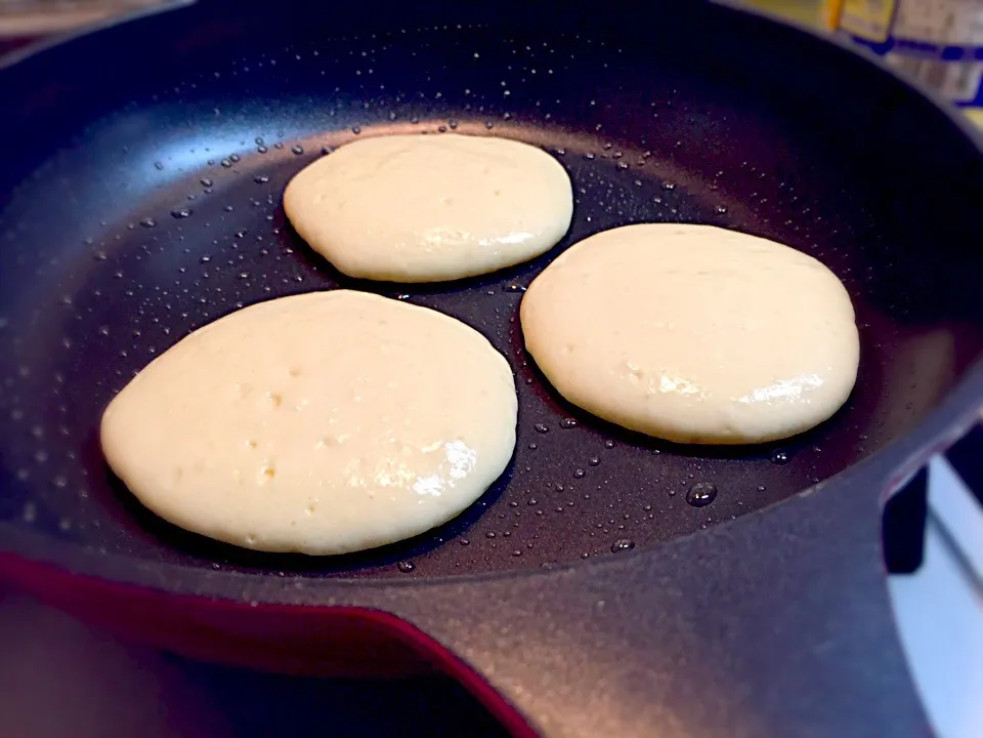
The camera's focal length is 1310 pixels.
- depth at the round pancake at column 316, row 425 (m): 0.322
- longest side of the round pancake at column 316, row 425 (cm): 10.2
